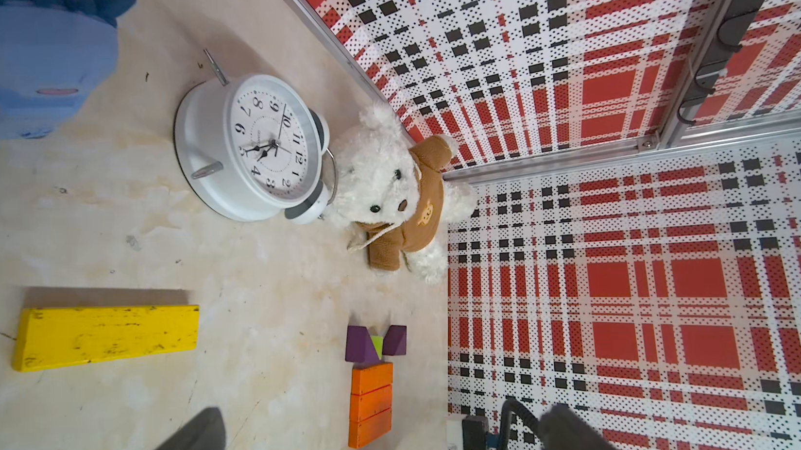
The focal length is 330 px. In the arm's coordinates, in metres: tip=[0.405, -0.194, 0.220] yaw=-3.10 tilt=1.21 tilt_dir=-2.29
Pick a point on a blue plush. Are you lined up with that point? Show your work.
Blue plush: at (7, 47)
Going straight down, the gripper lands at: (75, 383)
Error right in the image ≈ -0.074 m
Error up in the image ≈ 0.113 m
Image right, in the arm's axes = (cos(yaw), sin(yaw)) = (cos(-3.10), sin(-3.10)) = (-0.999, -0.042)
Image up, in the arm's axes = (-sin(yaw), cos(yaw)) = (0.042, -0.999)
Move = error right · image right + error up · image up = -0.074 · (-0.999, -0.042) + 0.113 · (0.042, -0.999) = (0.079, -0.110) m
Target = tip + move = (0.405, -0.194) + (0.079, -0.110) = (0.484, -0.304) m
Distance to move = √(0.079² + (-0.110)²) = 0.135 m
Lined up (within 0.02 m)? 0.135 ≥ 0.02, so no
